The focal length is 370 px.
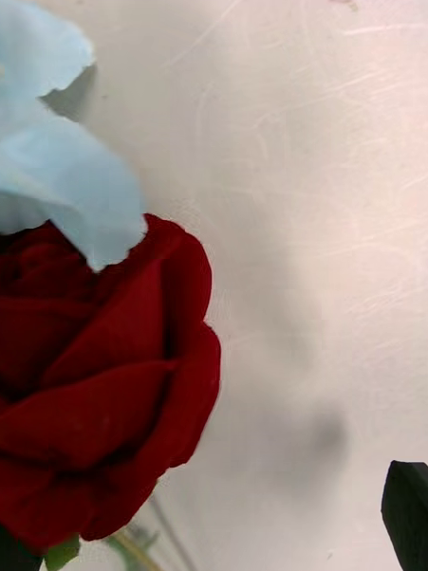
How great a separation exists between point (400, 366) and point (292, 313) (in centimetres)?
4.2

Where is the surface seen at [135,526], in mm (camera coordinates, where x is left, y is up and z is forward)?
(34, -104, 158)

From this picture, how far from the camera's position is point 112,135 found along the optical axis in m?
0.111

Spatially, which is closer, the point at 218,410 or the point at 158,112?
the point at 158,112

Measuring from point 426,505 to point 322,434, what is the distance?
0.180ft

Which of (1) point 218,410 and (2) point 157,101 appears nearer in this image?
(2) point 157,101

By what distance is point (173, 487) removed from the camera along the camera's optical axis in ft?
0.490

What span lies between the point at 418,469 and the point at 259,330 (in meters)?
0.058

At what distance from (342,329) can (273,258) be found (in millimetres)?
33

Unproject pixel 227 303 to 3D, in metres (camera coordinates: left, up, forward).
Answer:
(-0.004, -0.006, 0.124)

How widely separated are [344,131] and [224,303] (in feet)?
0.205

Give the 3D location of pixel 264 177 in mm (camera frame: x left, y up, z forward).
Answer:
(-15, 32, 111)

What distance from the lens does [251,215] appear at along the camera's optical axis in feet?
0.378

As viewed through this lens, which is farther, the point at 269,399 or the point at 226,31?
the point at 269,399

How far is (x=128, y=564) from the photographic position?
165 millimetres

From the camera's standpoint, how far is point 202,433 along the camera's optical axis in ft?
0.456

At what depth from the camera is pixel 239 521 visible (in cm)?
15.2

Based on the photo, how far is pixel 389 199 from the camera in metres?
0.110

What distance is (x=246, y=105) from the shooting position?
0.106 m

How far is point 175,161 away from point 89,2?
47 millimetres

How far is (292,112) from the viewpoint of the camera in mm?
106
